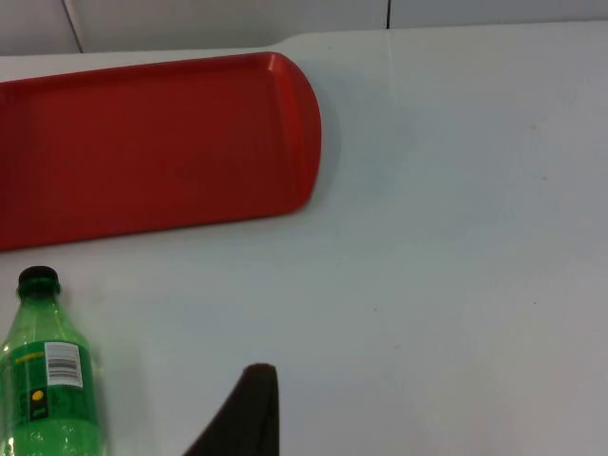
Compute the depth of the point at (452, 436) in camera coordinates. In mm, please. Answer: 390 millimeters or so.
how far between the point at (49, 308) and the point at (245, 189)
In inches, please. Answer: Best guess: 8.1 inches.
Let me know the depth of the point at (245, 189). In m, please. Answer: Roughly 0.551 meters from the viewpoint.
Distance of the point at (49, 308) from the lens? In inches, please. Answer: Depth: 17.0 inches.
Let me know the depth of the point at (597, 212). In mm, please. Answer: Depth: 512 millimeters.
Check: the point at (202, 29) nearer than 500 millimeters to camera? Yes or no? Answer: No
